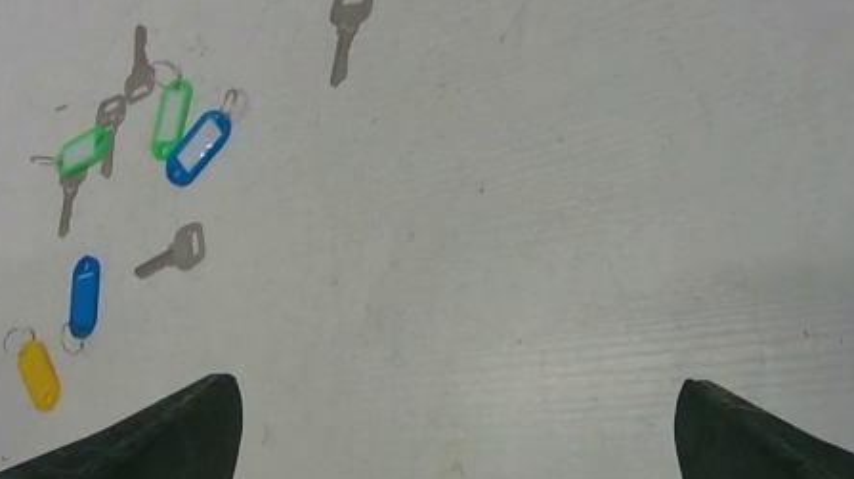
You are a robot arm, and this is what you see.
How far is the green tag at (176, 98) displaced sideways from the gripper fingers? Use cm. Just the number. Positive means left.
16.5
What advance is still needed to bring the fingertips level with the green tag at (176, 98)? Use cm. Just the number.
28.1
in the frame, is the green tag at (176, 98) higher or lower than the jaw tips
higher
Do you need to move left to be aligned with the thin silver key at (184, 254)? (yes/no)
yes
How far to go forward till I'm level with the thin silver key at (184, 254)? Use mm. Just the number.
193
